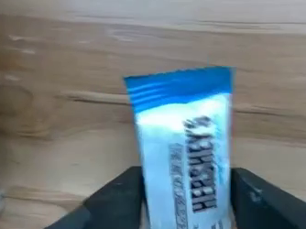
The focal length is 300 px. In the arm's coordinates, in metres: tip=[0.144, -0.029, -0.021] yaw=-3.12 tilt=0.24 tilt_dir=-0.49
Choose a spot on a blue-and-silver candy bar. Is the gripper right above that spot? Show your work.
Blue-and-silver candy bar: pixel (189, 179)
Where the gripper would land: (192, 182)
Offset right in the image ≈ 0.002 m
Offset up in the image ≈ 0.009 m
Image right, in the arm's axes = (cos(yaw), sin(yaw)) = (cos(-3.12), sin(-3.12)) = (-1.000, -0.022)
Image up, in the arm's axes = (-sin(yaw), cos(yaw)) = (0.022, -1.000)
Move = offset right × image right + offset up × image up = 0.002 × (-1.000, -0.022) + 0.009 × (0.022, -1.000) = (-0.002, -0.009) m
Target = tip + move = (0.144, -0.029) + (-0.002, -0.009) = (0.142, -0.038) m
Distance to move = √((-0.002)² + (-0.009)²) = 0.009 m
Lined up (within 0.02 m)? 0.009 < 0.02, so yes
